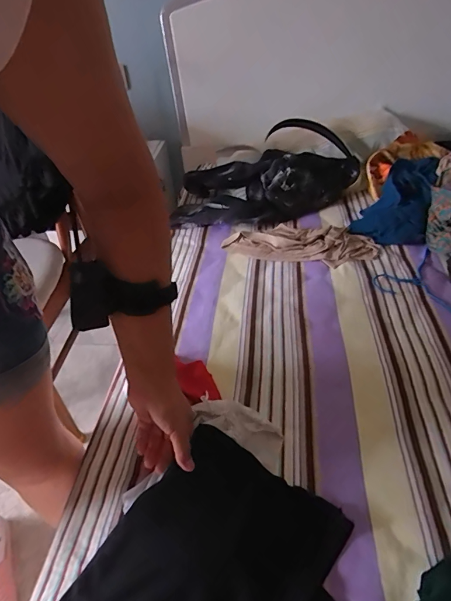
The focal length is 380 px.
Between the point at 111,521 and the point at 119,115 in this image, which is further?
the point at 111,521

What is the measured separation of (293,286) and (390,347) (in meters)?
0.24

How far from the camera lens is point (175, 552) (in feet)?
1.46

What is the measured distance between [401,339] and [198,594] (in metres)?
0.53

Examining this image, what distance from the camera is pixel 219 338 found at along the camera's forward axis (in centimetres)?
72.5

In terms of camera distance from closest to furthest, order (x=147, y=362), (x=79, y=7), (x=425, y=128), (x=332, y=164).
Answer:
(x=79, y=7), (x=147, y=362), (x=332, y=164), (x=425, y=128)

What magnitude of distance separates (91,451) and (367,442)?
0.43 m

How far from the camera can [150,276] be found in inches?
15.51

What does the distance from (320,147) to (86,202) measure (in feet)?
3.30

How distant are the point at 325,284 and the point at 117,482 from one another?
0.56 m

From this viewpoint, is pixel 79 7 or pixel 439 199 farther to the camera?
pixel 439 199

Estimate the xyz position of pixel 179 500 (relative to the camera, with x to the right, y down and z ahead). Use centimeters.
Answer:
(-5.9, 25.5, 47.8)

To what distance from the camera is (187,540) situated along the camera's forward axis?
45.4 cm

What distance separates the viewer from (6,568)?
0.82 m

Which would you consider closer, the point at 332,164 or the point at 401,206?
the point at 401,206

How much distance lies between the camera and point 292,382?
0.64 metres

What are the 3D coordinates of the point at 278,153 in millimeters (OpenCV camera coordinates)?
(159, -440, 1119)

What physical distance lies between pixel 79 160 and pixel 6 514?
1.00 meters

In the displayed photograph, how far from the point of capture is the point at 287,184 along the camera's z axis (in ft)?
3.38

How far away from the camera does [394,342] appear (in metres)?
0.70

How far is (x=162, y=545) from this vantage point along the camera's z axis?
446 millimetres

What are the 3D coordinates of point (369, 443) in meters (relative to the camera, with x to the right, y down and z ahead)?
(0.223, 0.221, 0.580)

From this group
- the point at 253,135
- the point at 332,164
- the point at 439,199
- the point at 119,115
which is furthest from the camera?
the point at 253,135
